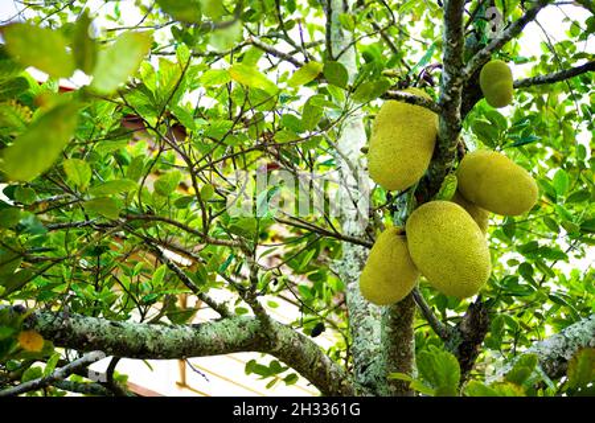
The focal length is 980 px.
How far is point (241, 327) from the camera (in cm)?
323.4
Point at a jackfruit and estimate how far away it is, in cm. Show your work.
Position in the image: (401, 143)
Edge pixels: (388, 189), (417, 89)
Apparent span = √((417 - 388)² + (189 - 89)²) = 104 px
Actual span ≈ 29.7 cm
Distance = focal length × actual span / apparent span = 980 × 29.7 / 104 = 279.9 cm
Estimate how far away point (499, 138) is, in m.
3.243
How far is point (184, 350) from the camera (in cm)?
301.6
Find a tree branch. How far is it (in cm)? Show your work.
Position in the image: (195, 343)
Edge pixels: (25, 321), (343, 369)
Apparent span = √((343 - 25)² + (369 - 321)²) = 322 px
Actual span ≈ 99.8 cm
Distance = focal length × actual span / apparent span = 980 × 99.8 / 322 = 303.7 cm
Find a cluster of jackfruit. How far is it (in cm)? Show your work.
Position in the image: (439, 222)
Edge pixels: (397, 302), (484, 66)
Apparent span = √((484 - 397)² + (302 - 66)²) = 252 px
Actual span ≈ 71.6 cm
Distance = focal length × actual span / apparent span = 980 × 71.6 / 252 = 278.4 cm
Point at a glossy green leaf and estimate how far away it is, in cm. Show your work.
Position in the image: (83, 44)
Edge pixels: (82, 13), (87, 74)
Apparent span = √((87 - 82)² + (74 - 13)²) = 61 px
Actual span ≈ 10.4 cm
Distance = focal length × actual span / apparent span = 980 × 10.4 / 61 = 167.1 cm
